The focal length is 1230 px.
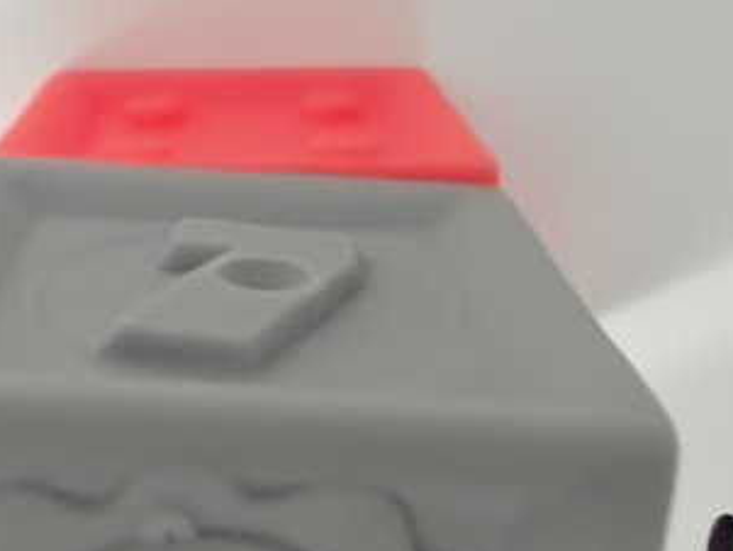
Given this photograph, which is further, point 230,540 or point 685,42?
point 685,42

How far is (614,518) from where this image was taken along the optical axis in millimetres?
82

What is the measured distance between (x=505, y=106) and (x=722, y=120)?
0.031 meters

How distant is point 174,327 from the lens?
90 mm

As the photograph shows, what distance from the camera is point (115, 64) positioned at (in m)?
0.173

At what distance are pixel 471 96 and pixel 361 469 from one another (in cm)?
10.8

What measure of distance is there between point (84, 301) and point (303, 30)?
88mm

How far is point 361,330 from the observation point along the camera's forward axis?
9.6 cm

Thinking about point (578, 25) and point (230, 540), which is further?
point (578, 25)

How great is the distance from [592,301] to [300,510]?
0.118 m

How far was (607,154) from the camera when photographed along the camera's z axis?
0.605ft

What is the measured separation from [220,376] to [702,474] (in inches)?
5.26

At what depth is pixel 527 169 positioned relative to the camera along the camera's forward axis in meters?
0.184

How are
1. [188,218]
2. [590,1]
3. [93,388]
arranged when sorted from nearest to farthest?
[93,388] → [188,218] → [590,1]

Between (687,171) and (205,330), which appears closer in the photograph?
(205,330)

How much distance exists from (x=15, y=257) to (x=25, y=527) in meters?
0.030

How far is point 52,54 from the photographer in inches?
6.77

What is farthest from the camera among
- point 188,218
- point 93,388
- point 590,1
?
point 590,1

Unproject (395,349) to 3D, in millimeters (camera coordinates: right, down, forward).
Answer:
(2, 6, 93)

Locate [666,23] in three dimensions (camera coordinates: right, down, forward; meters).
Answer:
(0.042, -0.036, 0.179)

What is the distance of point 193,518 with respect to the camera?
81 mm

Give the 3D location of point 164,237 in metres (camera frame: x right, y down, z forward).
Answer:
(-0.018, -0.003, 0.110)

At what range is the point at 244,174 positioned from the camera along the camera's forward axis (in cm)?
12.3
